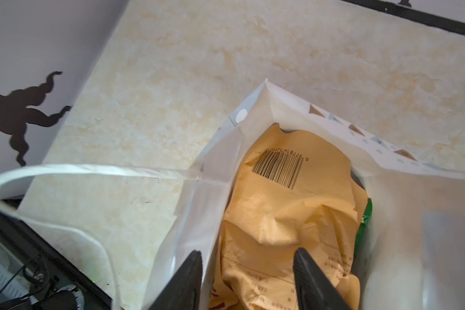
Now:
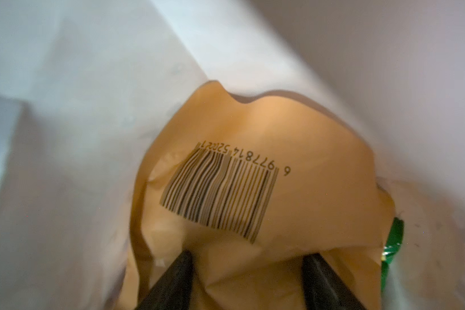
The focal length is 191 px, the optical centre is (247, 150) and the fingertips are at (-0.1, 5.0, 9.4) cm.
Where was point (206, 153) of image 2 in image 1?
[271, 152]
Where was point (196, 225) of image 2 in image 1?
[267, 179]
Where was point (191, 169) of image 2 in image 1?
[265, 158]
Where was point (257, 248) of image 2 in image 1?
[297, 193]
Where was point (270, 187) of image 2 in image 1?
[299, 166]
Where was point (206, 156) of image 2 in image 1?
[271, 153]
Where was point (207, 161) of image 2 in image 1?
[272, 155]
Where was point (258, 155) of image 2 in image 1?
[295, 152]
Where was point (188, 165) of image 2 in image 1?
[263, 156]
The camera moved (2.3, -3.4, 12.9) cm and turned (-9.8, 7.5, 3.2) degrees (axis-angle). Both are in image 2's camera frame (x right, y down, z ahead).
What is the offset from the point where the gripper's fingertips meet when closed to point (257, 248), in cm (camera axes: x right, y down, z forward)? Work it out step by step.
Same point in image 1: (297, 193)
Lens distortion: small
With the camera's turn undone = (297, 193) rotated by (9.8, -7.5, -3.2) degrees = (272, 157)
Shift in y = 157 - 248 = -91 px
Pixels from centre = 157 - 150 = 7 px
Depth = (focal length × move down - pixels from centre × move ahead) / shift = (191 × (-3.4) - 7 × 12.9) / (-91) = (-649.4 - 90.3) / (-91) = -739.7 / (-91) = 8.1 cm
Right of the camera ≈ 0.5 cm
Down from the camera ≈ 3.9 cm
From the fingertips = (right, down, depth) - fingertips = (0.5, 3.9, 8.1) - (-0.1, 5.0, 9.4) = (0.6, -1.1, -1.3) cm
Would closing now pinch that exact spot? maybe
